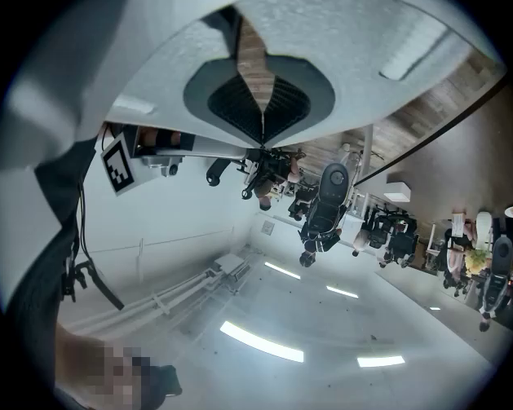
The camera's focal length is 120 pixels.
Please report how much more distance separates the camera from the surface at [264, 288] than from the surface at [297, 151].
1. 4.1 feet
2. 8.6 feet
1
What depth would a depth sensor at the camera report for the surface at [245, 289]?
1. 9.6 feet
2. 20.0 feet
1
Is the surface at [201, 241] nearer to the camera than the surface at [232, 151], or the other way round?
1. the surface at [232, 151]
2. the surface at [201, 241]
1
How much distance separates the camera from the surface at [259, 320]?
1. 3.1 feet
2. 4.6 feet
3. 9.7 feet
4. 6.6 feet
4
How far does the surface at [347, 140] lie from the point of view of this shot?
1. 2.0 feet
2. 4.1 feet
2
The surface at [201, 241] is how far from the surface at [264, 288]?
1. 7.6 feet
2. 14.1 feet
1
